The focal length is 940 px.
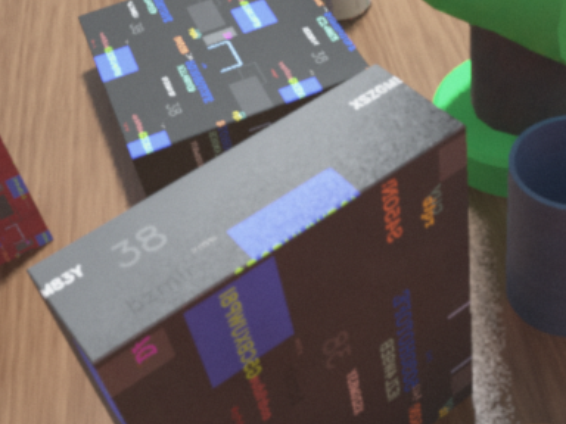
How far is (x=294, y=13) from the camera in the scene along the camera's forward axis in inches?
28.27

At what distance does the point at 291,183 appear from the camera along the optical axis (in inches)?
14.68

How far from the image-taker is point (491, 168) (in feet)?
1.985

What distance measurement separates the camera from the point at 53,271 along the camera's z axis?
1.184 feet

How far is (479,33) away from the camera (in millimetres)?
576

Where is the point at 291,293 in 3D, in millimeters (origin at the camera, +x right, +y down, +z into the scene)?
(3, 33, 373)

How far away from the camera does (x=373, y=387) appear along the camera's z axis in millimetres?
454

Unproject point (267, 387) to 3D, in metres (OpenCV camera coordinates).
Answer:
(-0.007, 0.075, 0.400)

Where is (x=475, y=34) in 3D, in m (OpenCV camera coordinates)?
(0.120, -0.110, 0.581)

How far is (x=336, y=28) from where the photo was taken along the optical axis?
27.42 inches

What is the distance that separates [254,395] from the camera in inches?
15.64

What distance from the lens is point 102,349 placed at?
1.086 ft
